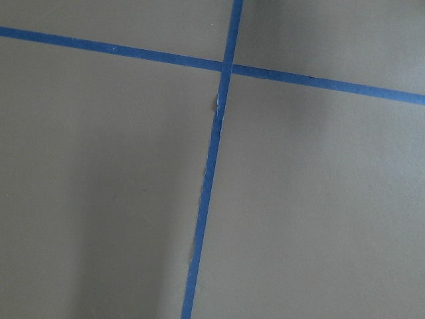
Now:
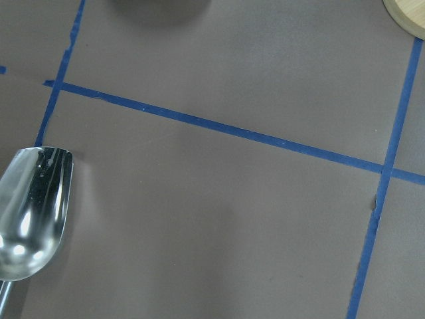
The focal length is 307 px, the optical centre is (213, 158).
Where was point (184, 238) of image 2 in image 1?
[14, 165]
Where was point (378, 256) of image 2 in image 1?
[223, 159]
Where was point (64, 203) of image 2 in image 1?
out of view
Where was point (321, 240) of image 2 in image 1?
[162, 149]
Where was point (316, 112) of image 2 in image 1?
[146, 11]
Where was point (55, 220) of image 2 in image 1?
out of view
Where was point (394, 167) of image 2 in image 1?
[234, 63]
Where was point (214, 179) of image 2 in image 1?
[41, 96]
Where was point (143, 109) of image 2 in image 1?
out of view
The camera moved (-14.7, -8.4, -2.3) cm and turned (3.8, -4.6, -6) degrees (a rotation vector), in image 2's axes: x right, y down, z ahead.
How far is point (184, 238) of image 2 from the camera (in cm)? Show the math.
Same point in image 1: (14, 165)
Lens distortion: small
With the camera's turn undone = (14, 165) rotated by (-3.8, 4.6, 6) degrees = (46, 166)
Shift in x = 46 - 184 = -138 px
Pixels from centre = 46 - 213 = -167 px
Depth = (focal length · move right - pixels from centre · move ahead) / shift = (307 · (-14.7) - (-167) · (-2.3)) / (-138) = (-4512.9 - 384.1) / (-138) = -4897 / (-138) = 35.5 cm
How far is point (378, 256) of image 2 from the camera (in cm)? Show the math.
Same point in image 1: (223, 159)
Lens distortion: small
With the camera's turn undone = (223, 159) rotated by (-3.8, 4.6, 6) degrees = (247, 182)
Shift in x = 247 - 378 = -131 px
Pixels from centre = 247 - 213 = 34 px
Depth = (focal length · move right - pixels from centre · move ahead) / shift = (307 · (-14.7) - 34 · (-2.3)) / (-131) = (-4512.9 - (-78.2)) / (-131) = -4434.7 / (-131) = 33.9 cm
